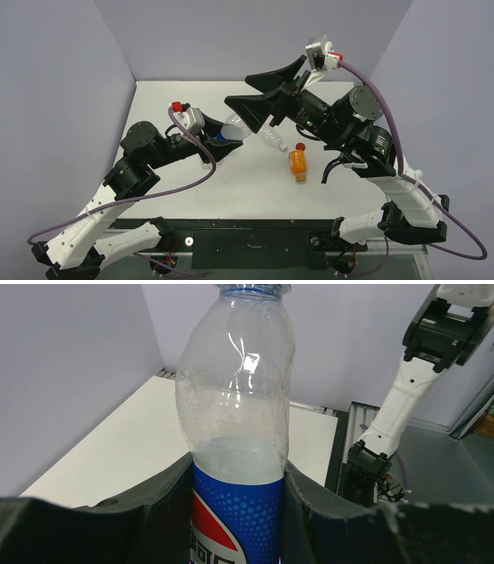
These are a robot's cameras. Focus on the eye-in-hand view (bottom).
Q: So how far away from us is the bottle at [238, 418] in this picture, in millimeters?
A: ~90mm
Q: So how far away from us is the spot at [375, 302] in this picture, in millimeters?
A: ~609mm
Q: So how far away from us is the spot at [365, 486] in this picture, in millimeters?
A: ~579mm
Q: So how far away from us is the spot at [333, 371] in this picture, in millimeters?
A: ~766mm
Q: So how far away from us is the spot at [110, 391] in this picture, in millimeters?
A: ~811mm
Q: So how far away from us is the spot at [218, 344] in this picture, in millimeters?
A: ~89mm
